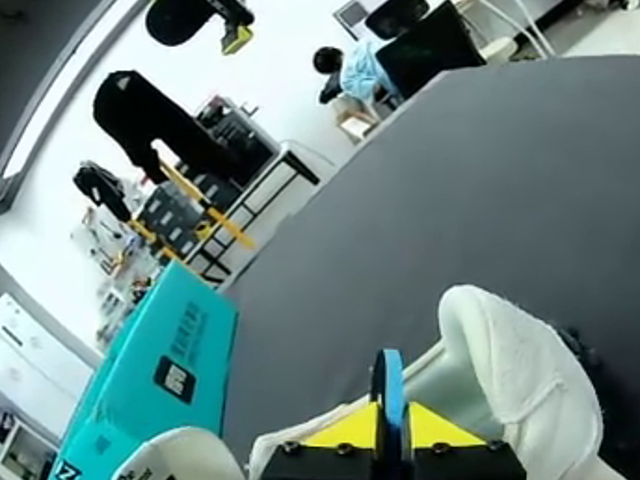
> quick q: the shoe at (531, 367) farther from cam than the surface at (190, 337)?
No
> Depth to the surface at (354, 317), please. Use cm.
~39.3cm
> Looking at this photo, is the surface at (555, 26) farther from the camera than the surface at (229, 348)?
Yes
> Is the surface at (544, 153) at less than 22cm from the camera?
No
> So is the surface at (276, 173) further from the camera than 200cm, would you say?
Yes
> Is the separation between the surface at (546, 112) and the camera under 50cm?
Yes
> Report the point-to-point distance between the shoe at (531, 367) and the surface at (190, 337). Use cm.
~53.9cm
